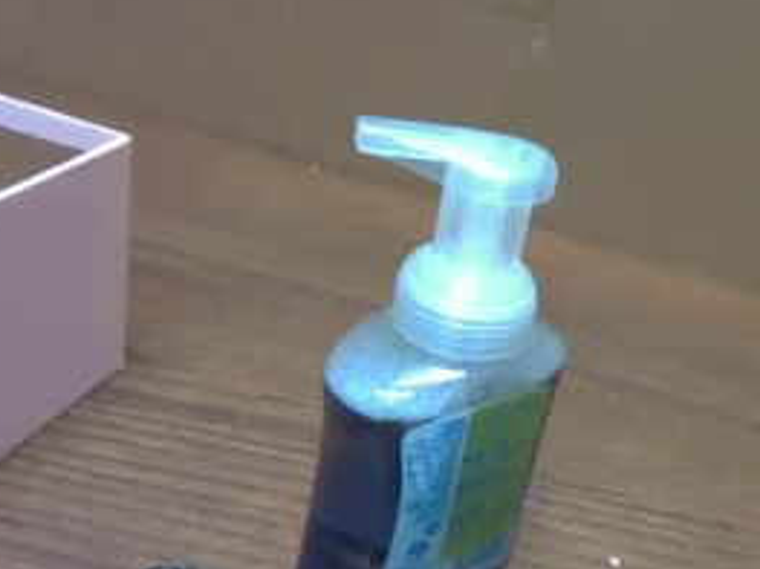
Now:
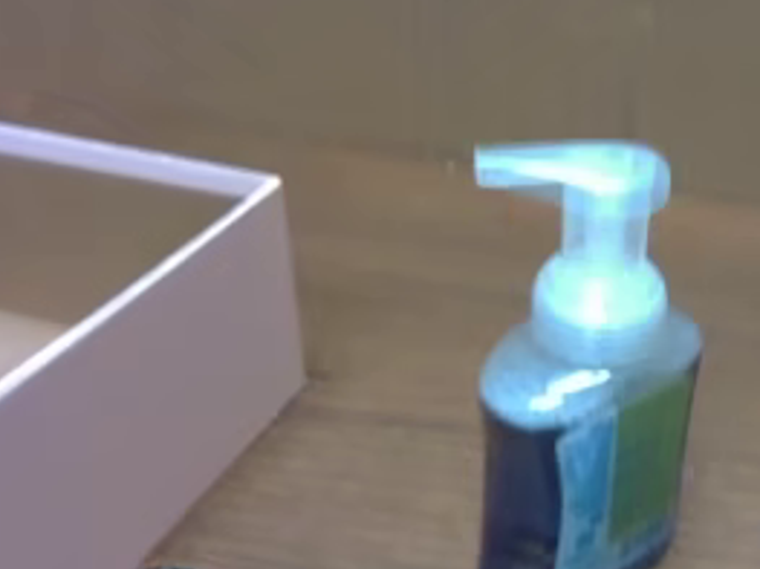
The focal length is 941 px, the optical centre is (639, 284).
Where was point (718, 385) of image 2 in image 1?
[568, 415]
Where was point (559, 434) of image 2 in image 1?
[407, 428]
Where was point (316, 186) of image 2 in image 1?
[161, 165]
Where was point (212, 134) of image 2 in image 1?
[51, 96]
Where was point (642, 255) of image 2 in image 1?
[517, 257]
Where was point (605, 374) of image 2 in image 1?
[463, 370]
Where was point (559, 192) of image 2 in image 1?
[441, 170]
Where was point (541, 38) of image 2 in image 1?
[428, 51]
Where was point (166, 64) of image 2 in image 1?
[9, 14]
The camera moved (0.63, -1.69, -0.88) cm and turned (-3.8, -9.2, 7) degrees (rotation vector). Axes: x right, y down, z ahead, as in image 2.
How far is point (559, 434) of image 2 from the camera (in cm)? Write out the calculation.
Match in image 1: (407, 428)
Lens distortion: small
Without the rotation = (407, 428) rotated by (3.8, 9.2, -7) degrees = (578, 379)
Disparity in y = 379 - 434 = -55 px
Pixels from centre = 379 - 284 = 95 px
Depth = (focal length × move down - pixels from centre × move ahead) / disparity = (941 × (-1.69) - 95 × (-0.88)) / (-55) = (-1590.29 - (-83.6)) / (-55) = -1506.69 / (-55) = 27.4 cm
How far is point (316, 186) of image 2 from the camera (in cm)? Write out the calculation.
Match in image 1: (161, 165)
Lens distortion: small
Without the rotation = (161, 165) rotated by (3.8, 9.2, -7) degrees = (321, 158)
Disparity in y = 158 - 186 = -28 px
Pixels from centre = 158 - 284 = -126 px
Depth = (focal length × move down - pixels from centre × move ahead) / disparity = (941 × (-1.69) - (-126) × (-0.88)) / (-28) = (-1590.29 - 110.88) / (-28) = -1701.17 / (-28) = 60.8 cm
